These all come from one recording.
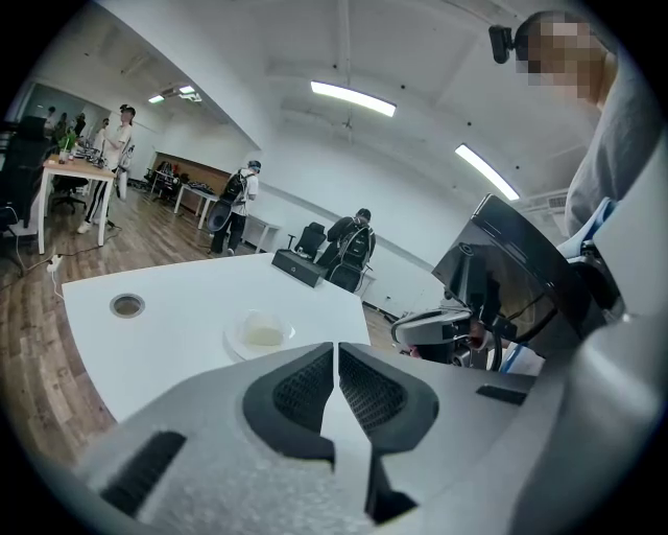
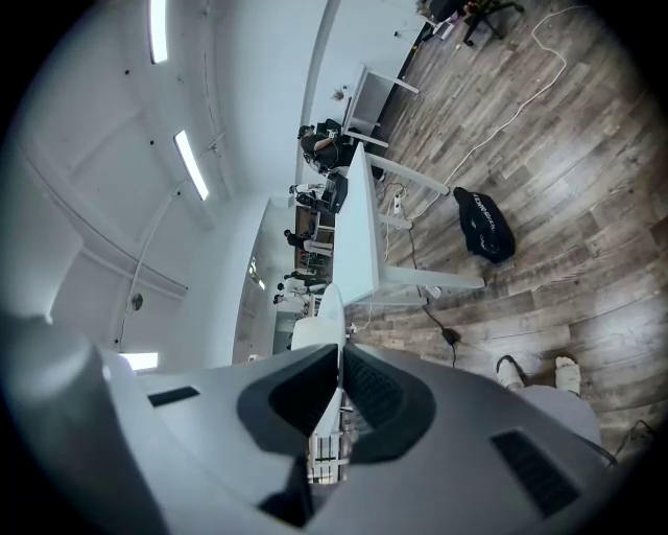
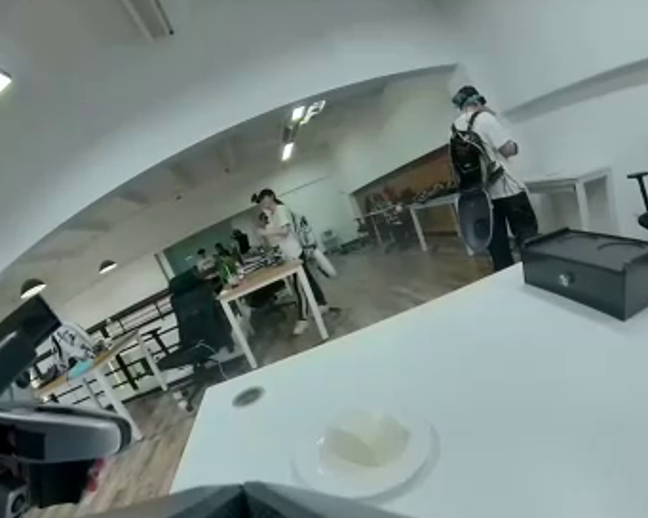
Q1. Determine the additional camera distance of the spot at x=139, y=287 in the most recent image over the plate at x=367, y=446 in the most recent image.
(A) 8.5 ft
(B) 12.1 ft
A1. B

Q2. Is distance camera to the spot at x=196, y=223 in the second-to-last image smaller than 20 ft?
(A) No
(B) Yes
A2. B

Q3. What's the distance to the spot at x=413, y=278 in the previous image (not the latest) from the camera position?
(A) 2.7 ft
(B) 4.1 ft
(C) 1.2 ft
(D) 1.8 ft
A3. D

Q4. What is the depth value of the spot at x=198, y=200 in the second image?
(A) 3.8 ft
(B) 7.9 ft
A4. B

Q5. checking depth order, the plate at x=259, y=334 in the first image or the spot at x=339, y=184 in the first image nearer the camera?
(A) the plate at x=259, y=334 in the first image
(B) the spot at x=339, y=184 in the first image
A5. A

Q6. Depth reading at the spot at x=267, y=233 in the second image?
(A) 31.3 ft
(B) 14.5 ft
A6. B

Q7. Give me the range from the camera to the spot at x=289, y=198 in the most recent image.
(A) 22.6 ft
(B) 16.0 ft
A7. B

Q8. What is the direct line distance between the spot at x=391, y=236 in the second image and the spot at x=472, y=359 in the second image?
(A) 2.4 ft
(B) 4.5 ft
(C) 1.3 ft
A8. B

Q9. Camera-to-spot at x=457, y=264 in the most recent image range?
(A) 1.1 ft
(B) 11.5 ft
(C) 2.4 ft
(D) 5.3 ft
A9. B

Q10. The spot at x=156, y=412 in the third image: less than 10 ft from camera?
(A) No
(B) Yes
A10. B

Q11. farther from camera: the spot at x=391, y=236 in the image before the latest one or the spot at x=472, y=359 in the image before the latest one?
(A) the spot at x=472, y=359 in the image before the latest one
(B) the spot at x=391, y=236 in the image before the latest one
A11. B

